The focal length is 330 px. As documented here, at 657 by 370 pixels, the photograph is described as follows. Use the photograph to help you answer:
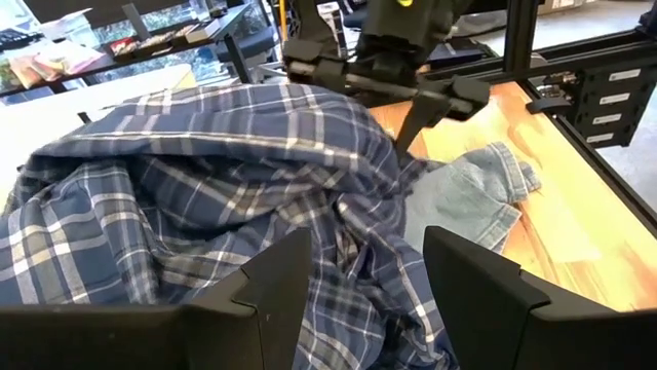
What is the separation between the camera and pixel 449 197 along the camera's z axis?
37.2 cm

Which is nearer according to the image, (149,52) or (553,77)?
(553,77)

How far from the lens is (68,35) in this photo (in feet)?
9.243

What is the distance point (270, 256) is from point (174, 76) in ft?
1.177

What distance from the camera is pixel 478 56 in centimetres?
71.6

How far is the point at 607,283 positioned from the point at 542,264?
5.3cm

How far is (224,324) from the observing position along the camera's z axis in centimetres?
4.7

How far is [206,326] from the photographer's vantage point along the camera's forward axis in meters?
0.042

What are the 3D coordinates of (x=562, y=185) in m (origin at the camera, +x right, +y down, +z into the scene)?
(0.293, -0.005, 0.418)

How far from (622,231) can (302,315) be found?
40.9 centimetres

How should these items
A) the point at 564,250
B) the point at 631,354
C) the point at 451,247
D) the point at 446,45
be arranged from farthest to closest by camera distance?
the point at 446,45, the point at 564,250, the point at 451,247, the point at 631,354

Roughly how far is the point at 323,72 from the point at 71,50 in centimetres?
307.1

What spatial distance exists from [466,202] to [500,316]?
0.325 meters

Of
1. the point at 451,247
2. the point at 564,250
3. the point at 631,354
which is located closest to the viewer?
the point at 631,354

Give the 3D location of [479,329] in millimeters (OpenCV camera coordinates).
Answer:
(32, 30, 71)

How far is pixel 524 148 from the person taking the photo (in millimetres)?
490

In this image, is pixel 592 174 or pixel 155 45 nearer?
pixel 592 174

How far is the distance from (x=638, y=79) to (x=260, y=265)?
0.837 m

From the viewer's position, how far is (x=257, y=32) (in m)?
2.672

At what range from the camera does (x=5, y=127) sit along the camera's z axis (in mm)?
419

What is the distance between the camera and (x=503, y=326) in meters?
0.063

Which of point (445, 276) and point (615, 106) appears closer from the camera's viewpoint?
point (445, 276)

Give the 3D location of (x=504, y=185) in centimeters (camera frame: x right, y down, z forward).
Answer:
(20.0, -0.5, 38.3)
